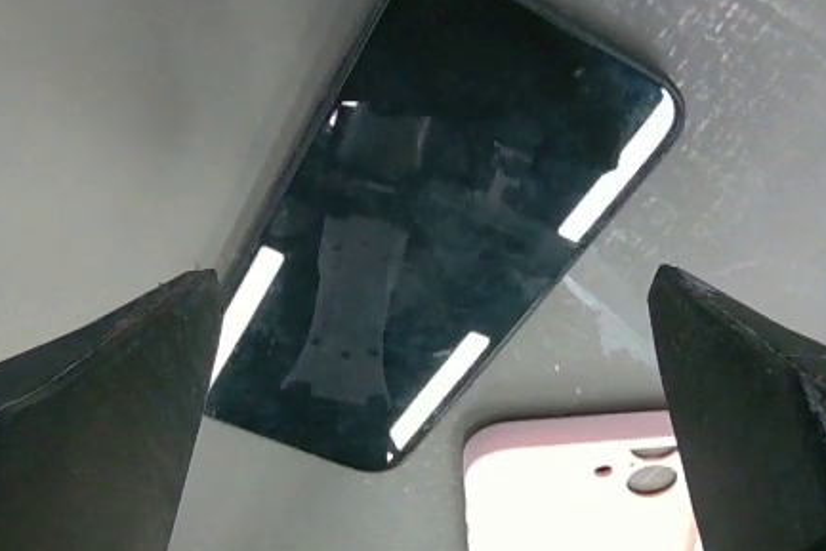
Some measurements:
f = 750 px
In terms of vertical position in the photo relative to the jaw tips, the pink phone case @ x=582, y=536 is further down.
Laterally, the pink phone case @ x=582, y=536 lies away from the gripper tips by 0.05 metres to the right.
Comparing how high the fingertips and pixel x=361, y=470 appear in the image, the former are higher.
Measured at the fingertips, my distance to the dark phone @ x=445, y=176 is 0.03 metres.
